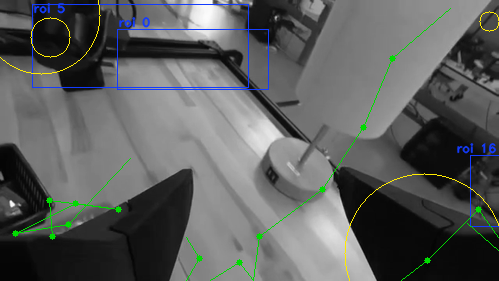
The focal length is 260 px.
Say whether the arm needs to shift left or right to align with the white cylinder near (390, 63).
right
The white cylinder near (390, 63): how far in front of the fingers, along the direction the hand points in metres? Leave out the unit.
0.214
